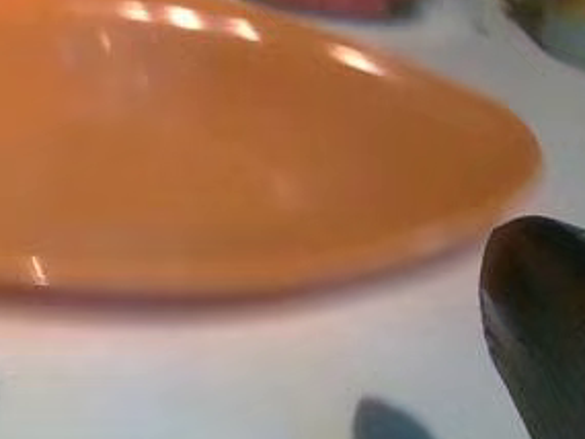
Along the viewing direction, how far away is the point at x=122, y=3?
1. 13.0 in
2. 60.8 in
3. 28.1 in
1. 13.0 in
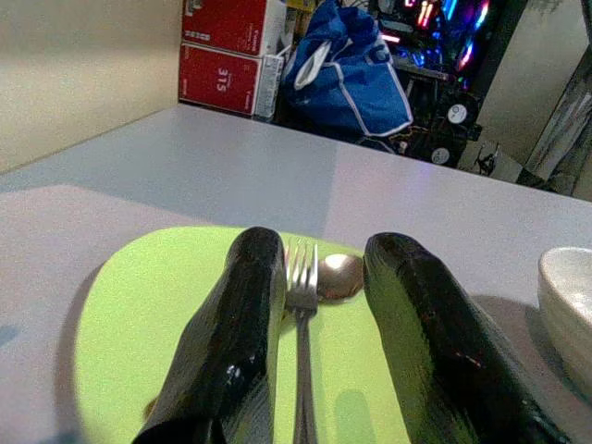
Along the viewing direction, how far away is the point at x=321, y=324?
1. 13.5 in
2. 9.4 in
2. 9.4 in
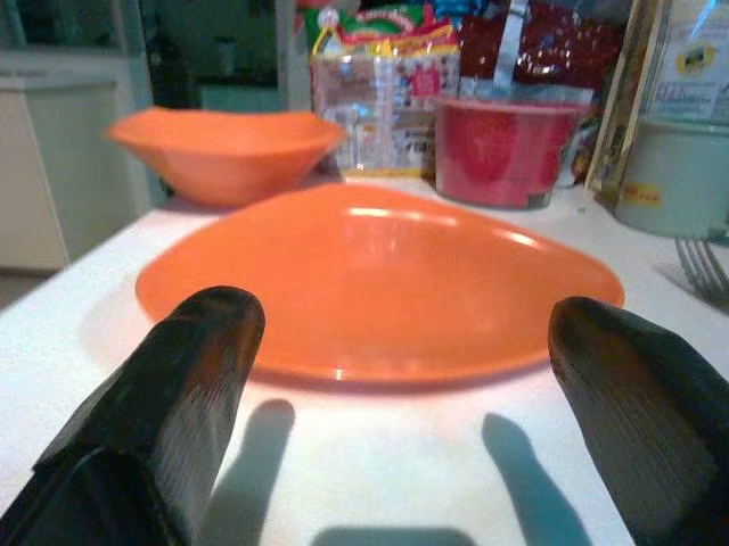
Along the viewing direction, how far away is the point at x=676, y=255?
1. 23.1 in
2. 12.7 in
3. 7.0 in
2. 12.7 in
